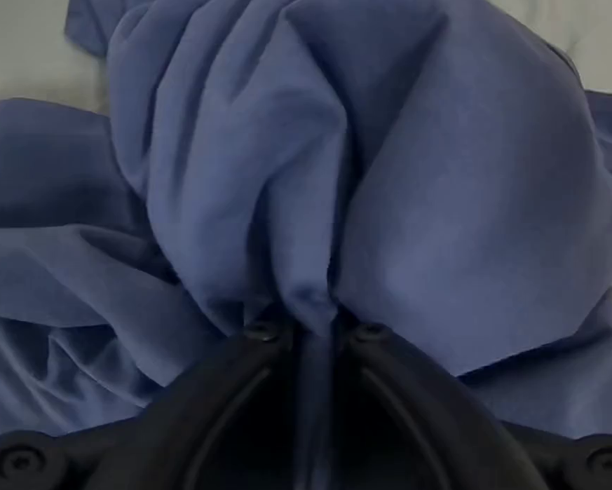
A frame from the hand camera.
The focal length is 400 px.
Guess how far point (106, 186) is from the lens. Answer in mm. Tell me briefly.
Maybe 128 millimetres.
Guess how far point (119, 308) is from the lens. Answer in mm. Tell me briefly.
Maybe 109 millimetres.
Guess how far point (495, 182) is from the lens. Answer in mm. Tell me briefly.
Maybe 90 millimetres.
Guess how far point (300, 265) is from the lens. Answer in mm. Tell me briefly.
Maybe 98 millimetres.
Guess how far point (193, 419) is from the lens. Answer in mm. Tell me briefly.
Maybe 68 millimetres.
